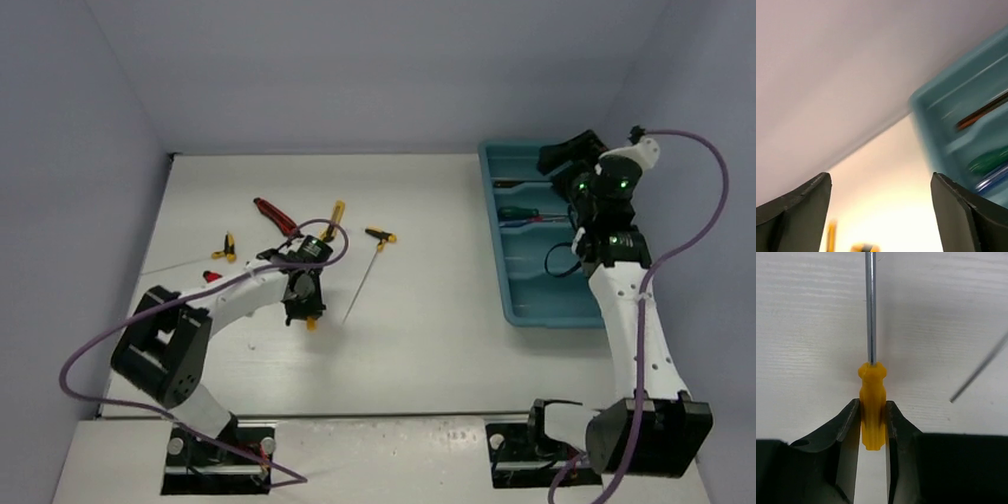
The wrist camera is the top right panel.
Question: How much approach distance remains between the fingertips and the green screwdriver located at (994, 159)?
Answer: 6.4 inches

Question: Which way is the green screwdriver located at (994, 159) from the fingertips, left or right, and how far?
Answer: right by 7.6 inches

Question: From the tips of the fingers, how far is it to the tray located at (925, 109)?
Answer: 14.4 inches

